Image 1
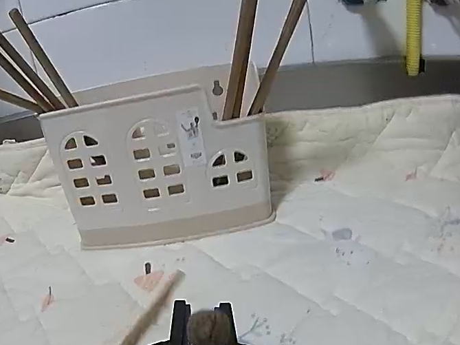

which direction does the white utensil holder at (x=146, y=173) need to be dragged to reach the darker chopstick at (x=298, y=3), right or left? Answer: Right.
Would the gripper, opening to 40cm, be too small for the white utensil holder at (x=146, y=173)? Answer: No.
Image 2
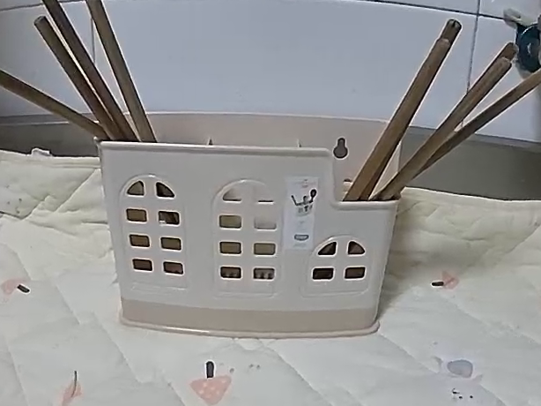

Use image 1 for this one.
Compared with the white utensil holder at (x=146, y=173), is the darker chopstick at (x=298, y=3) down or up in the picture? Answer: Up.
